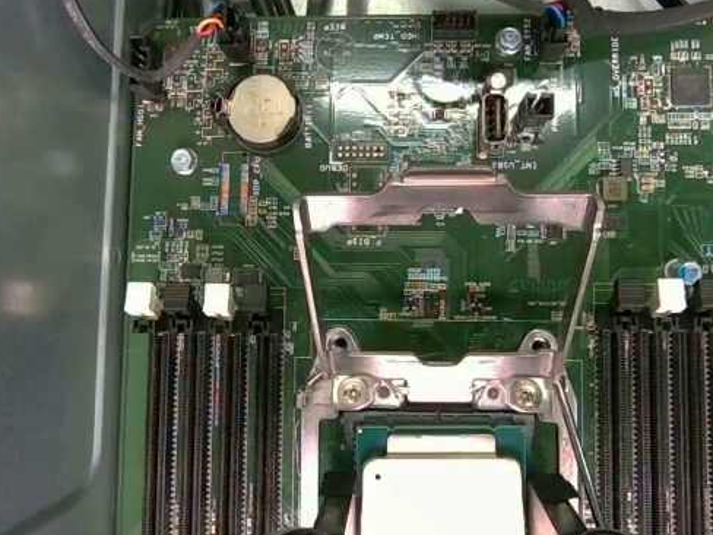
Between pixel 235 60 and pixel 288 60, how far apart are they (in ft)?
0.050

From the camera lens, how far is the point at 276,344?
0.539 ft

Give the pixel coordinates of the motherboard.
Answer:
(414, 108)

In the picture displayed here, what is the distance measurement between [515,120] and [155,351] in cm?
12.1

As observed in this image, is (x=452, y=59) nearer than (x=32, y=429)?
No

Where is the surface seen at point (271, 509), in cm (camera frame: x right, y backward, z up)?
(-2.3, -16.3, -6.7)

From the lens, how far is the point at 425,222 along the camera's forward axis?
0.163 meters

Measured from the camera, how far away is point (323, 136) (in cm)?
16.8

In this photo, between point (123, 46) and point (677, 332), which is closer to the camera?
point (677, 332)

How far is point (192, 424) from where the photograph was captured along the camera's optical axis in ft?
0.540

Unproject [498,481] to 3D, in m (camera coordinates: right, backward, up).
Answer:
(0.035, -0.143, -0.053)

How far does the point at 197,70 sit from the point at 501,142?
0.092 meters

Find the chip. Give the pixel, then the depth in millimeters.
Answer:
[436, 525], 144 millimeters

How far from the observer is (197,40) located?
0.153 meters

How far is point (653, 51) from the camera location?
0.158 meters

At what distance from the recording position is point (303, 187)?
6.60 inches

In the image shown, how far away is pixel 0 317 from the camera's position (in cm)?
12.7

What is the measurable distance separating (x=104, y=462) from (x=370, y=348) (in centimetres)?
7.9

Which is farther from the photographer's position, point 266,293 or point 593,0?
point 593,0
